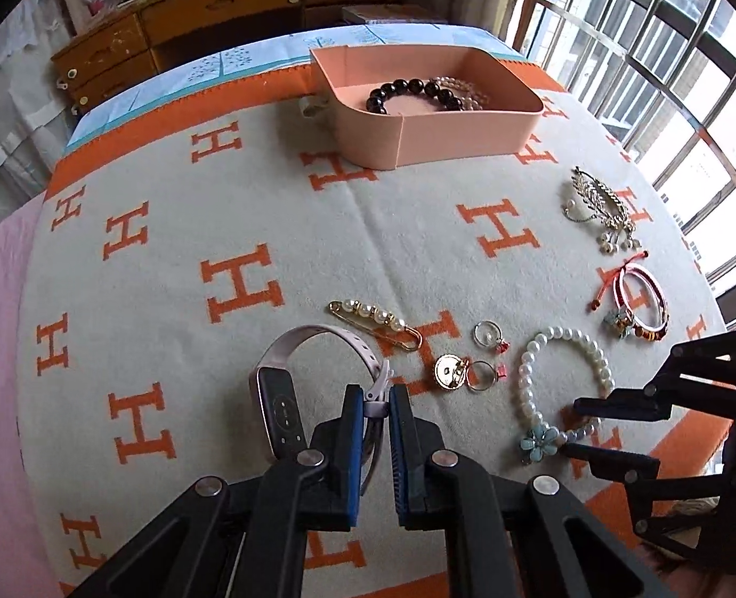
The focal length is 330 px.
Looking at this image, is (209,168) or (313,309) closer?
(313,309)

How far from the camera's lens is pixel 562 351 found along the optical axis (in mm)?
174

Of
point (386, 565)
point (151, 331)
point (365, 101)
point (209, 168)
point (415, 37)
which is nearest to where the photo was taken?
point (386, 565)

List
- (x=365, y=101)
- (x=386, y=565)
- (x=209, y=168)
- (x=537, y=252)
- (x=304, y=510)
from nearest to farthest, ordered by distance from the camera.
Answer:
(x=304, y=510) → (x=386, y=565) → (x=537, y=252) → (x=209, y=168) → (x=365, y=101)

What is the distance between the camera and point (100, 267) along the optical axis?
186 millimetres

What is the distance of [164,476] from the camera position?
137 mm

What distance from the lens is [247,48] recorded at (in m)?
0.33

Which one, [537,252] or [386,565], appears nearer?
[386,565]

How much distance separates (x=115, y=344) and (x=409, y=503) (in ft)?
0.66

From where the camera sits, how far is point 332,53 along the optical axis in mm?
231

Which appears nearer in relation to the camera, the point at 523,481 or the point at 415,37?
the point at 523,481

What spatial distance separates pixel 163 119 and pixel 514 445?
1.356ft

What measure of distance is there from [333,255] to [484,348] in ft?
0.34

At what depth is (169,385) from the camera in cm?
15.8

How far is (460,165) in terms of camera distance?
0.23 meters

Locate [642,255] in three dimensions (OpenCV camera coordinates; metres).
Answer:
(0.235, -0.040, 0.206)

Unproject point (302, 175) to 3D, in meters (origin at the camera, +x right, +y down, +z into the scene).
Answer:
(-0.046, -0.088, 0.220)

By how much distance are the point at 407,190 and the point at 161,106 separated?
303 mm

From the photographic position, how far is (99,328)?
16.8 centimetres

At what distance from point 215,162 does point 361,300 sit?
168mm

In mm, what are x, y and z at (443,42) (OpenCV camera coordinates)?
(104, -360, 345)

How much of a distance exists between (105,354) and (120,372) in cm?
2.0

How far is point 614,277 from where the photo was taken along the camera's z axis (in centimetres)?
19.7
